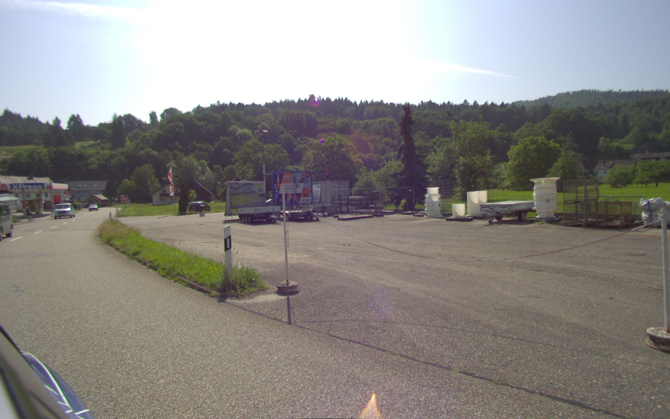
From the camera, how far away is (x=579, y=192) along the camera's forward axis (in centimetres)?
1533

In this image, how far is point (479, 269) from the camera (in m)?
7.33

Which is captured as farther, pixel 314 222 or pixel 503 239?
pixel 314 222

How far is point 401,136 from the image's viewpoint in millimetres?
28329

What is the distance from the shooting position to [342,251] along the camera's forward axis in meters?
10.6

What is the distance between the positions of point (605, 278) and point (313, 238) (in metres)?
9.85

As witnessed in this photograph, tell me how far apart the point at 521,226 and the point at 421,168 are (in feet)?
41.5

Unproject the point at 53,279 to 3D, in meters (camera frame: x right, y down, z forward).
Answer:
(-6.16, 1.54, 7.78)

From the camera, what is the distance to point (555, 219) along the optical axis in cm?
1634

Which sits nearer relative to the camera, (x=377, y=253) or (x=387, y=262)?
(x=387, y=262)

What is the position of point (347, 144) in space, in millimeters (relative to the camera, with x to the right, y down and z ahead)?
(3319, -11961, 67360)

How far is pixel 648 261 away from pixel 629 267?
3.21 ft

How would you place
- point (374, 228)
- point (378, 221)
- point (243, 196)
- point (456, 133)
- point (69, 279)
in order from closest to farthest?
point (69, 279)
point (374, 228)
point (378, 221)
point (243, 196)
point (456, 133)

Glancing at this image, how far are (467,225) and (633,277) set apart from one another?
34.5ft

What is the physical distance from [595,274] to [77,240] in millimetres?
21607

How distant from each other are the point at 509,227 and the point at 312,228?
9503 millimetres

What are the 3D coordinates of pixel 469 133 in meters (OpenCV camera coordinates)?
(16.13, -8.34, 40.15)

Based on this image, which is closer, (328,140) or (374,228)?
(374,228)

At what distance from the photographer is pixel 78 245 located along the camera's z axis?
51.5 feet

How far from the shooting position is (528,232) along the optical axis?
1321 cm

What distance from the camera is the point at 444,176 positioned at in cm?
4308

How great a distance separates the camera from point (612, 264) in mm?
7266

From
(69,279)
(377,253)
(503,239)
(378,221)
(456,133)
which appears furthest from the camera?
(456,133)
